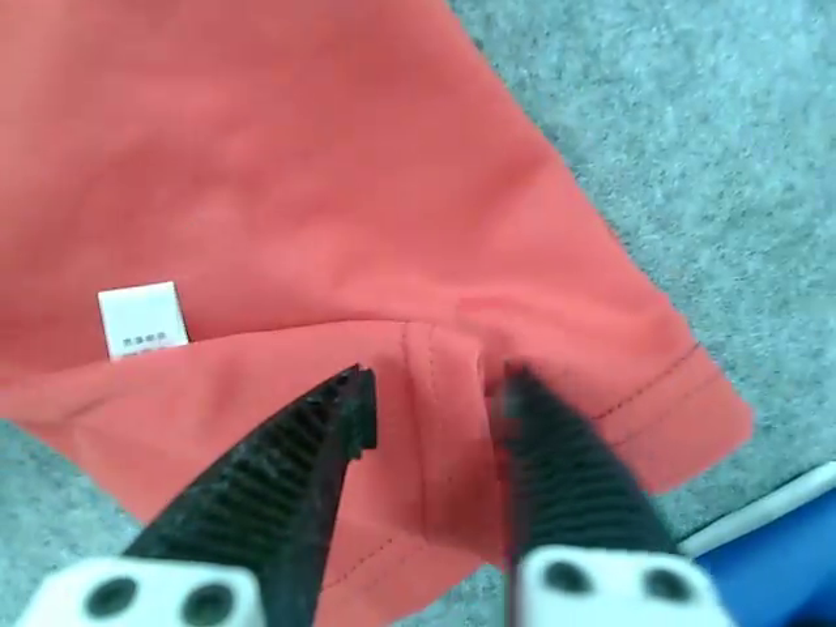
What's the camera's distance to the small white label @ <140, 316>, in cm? Approx. 14.9 centimeters.
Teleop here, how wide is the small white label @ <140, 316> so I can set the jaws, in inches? Approx. 0.8 inches.
